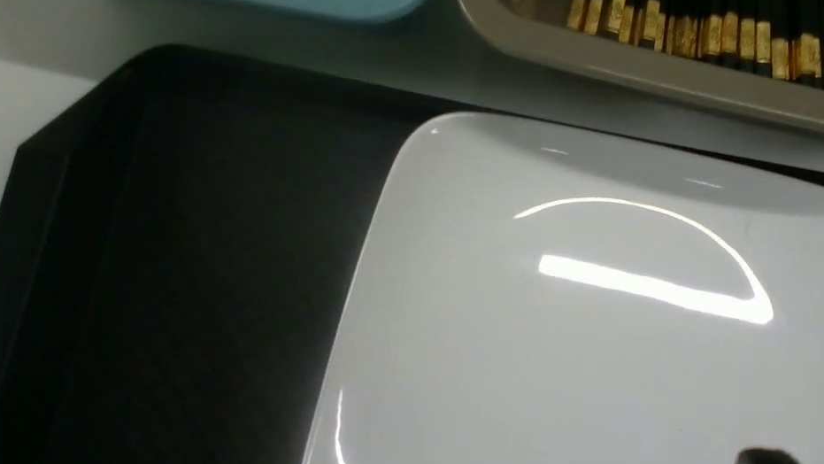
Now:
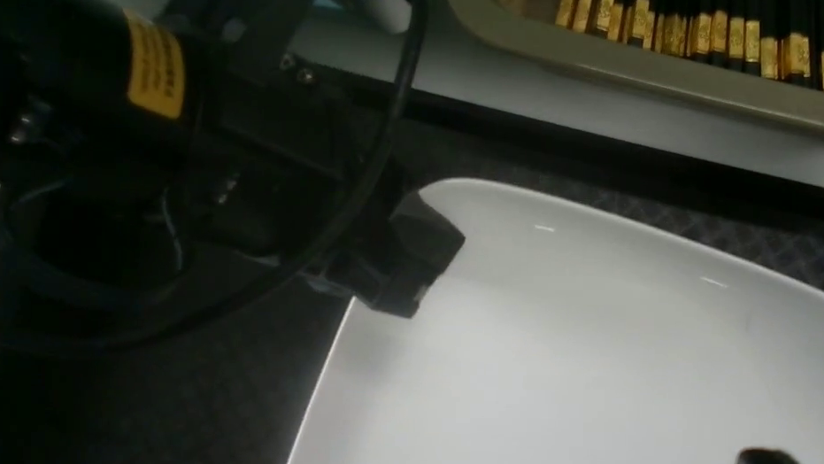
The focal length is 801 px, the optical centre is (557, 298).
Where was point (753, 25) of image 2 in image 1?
[764, 26]
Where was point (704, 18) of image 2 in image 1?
[714, 19]
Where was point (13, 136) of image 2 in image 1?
moved
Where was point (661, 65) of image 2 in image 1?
[671, 66]
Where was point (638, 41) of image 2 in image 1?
[649, 43]
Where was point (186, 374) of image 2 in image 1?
[201, 375]
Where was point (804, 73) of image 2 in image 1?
[816, 73]
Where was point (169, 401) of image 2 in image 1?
[185, 402]
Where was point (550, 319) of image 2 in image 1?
[561, 320]
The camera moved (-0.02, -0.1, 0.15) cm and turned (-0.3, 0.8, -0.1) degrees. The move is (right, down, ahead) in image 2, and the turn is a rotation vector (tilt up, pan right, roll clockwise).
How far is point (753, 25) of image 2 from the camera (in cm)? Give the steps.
In image 1: (764, 26)
Lens distortion: small
With the camera's turn undone = (764, 26) rotated by (0.3, -0.8, 0.1) degrees = (753, 23)
Parallax in y = 23 - 25 = -2 px, too small to triangulate
Estimated depth ≈ 37.3 cm
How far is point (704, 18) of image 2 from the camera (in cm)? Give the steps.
In image 1: (714, 19)
Lens distortion: small
With the camera's turn undone = (714, 19) rotated by (0.3, -0.8, 0.1) degrees = (703, 15)
Parallax in y = 15 - 18 = -3 px, too small to triangulate
Estimated depth ≈ 37.4 cm
